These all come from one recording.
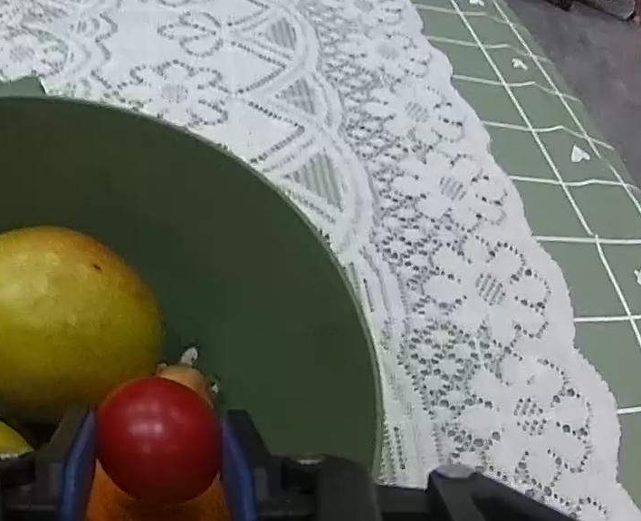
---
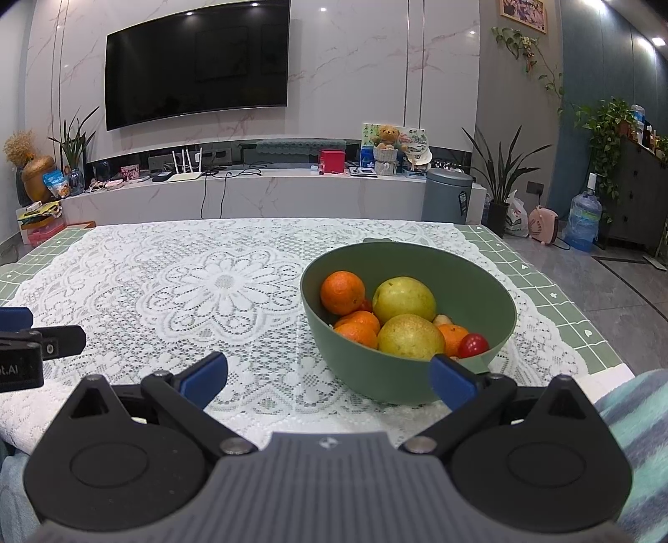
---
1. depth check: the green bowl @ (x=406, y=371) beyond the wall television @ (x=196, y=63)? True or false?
false
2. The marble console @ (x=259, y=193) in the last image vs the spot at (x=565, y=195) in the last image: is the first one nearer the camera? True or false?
true
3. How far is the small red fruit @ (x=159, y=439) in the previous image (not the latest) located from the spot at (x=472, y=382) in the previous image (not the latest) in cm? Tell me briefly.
Approximately 16.8 centimeters.
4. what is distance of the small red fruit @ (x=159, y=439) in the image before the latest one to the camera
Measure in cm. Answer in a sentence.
The depth is 13.3 centimeters.
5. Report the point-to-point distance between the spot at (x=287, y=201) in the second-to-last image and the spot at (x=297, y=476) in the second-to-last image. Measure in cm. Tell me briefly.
Straight line: 10.2 centimeters.
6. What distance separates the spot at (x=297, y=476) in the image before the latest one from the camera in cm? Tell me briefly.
10.4 centimeters.
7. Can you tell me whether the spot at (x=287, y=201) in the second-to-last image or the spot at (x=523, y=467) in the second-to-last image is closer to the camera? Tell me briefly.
The spot at (x=287, y=201) in the second-to-last image, I think.
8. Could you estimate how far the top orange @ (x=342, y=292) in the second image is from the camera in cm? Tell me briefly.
Looks like 30.0 centimeters.
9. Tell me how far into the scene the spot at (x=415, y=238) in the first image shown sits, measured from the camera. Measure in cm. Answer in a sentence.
The camera is 31.9 centimeters from the spot at (x=415, y=238) in the first image shown.
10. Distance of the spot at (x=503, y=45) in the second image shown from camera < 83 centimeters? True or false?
false
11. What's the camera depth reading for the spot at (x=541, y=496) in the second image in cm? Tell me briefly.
About 3.5 centimeters.
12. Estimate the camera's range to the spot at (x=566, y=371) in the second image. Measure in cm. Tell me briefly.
27.5 centimeters.
